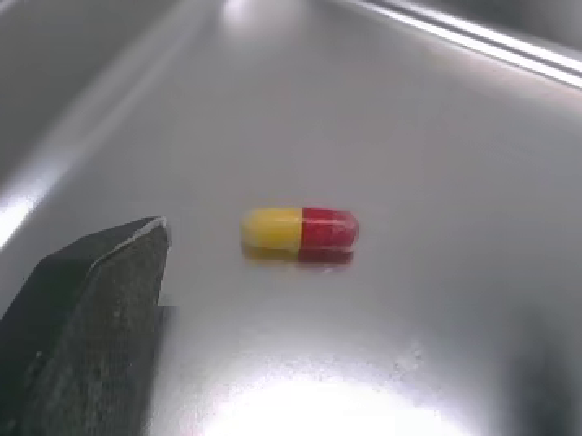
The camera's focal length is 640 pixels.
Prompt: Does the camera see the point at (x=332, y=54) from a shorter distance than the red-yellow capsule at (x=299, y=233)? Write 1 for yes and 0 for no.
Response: 0

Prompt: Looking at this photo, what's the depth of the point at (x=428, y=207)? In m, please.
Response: 0.128 metres from the camera.

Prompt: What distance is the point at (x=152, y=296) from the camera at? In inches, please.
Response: Roughly 3.8 inches from the viewpoint.

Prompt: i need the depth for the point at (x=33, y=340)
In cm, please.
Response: About 6.4 centimetres.

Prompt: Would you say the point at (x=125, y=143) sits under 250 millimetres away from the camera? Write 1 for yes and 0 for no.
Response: 1

